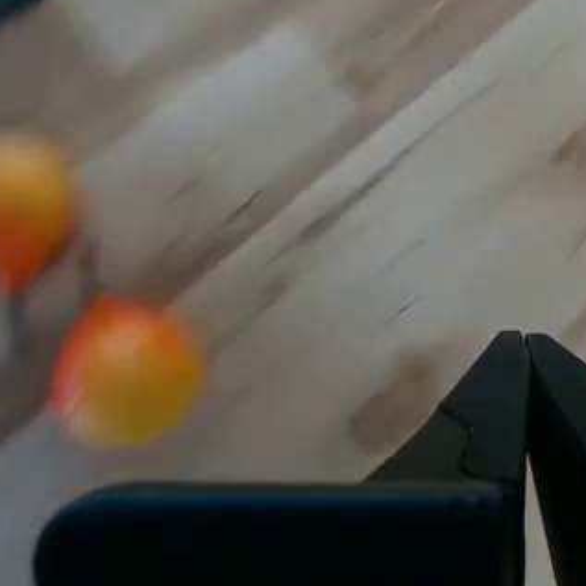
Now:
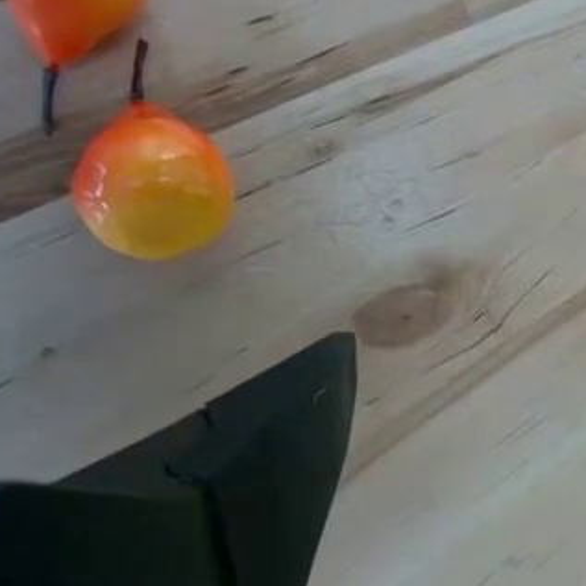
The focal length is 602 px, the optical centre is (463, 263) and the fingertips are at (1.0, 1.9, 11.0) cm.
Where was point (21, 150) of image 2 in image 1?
[1, 378]
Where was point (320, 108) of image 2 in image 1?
[263, 248]
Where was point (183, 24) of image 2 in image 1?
[119, 215]
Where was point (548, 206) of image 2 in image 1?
[505, 267]
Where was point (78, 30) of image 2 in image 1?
[24, 259]
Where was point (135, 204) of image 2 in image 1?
[111, 399]
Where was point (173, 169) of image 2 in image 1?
[134, 362]
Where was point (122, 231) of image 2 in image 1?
[108, 425]
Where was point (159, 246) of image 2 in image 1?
[144, 429]
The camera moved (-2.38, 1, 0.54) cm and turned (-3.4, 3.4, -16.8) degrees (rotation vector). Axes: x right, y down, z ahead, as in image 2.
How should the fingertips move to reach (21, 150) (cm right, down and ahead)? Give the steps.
In image 1: (1, 378)
Lens distortion: small
With the camera's turn undone = (1, 378) rotated by (3.4, -3.4, 16.8) degrees = (-66, 197)
Parallax in x = -66 - 21 = -87 px
Pixels from centre = -66 - 463 = -529 px
Depth = (focal length * move right - pixels from centre * move ahead) / parallax = (602 * (-2.38) - (-529) * 0.54) / (-87) = (-1432.76 - (-285.66)) / (-87) = -1147.1 / (-87) = 13.2 cm
Right of the camera = (x - centre x) * depth / focal length = (21 - 463) * 13.2 / 602 = -9.7 cm
Down from the camera = (y - centre y) * depth / focal length = (150 - 263) * 13.2 / 602 = -2.5 cm
Offset = (right, down, depth) - fingertips = (-9.7, -2.5, 13.2) - (1.0, 1.9, 11.0) = (-10.7, -4.4, 2.2) cm
Would the fingertips close on that exact spot? no
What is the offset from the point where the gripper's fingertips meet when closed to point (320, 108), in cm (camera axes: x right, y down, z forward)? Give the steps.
In image 1: (263, 248)
Lens distortion: small
With the camera's turn undone = (263, 248) rotated by (3.4, -3.4, 16.8) degrees = (240, 148)
Parallax in x = 240 - 320 = -80 px
Pixels from centre = 240 - 463 = -223 px
Depth = (focal length * move right - pixels from centre * move ahead) / parallax = (602 * (-2.38) - (-223) * 0.54) / (-80) = (-1432.76 - (-120.42)) / (-80) = -1312.34 / (-80) = 16.4 cm
Right of the camera = (x - centre x) * depth / focal length = (320 - 463) * 16.4 / 602 = -3.9 cm
Down from the camera = (y - centre y) * depth / focal length = (108 - 263) * 16.4 / 602 = -4.2 cm
Offset = (right, down, depth) - fingertips = (-3.9, -4.2, 16.4) - (1.0, 1.9, 11.0) = (-4.9, -6.1, 5.4) cm
Would the fingertips close on that exact spot? no
